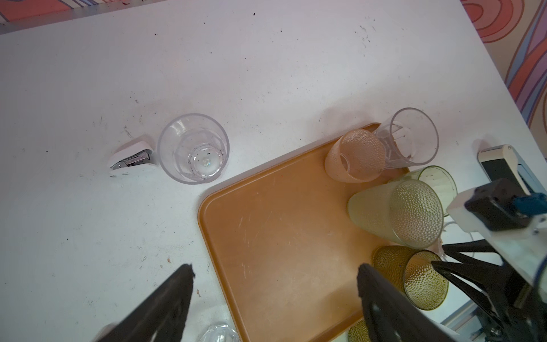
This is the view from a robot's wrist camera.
Tell me the distance between the camera and the spot at pixel (267, 153). Report lengths in m.
Answer:
0.338 m
Let me know whether the spot at pixel (107, 155) is farther from the camera than 0.2 m.
Answer:
yes
Work out how far the spot at pixel (294, 68) is from the spot at pixel (107, 155). Report lengths in m.
Answer:
0.348 m
Give an estimate of the distance between the spot at pixel (267, 153) and the spot at pixel (391, 270). Report lengths in m.
Answer:
0.255 m
What's the distance to the spot at pixel (284, 258) from the camera position? Report lengths in m.
Answer:
0.312 m
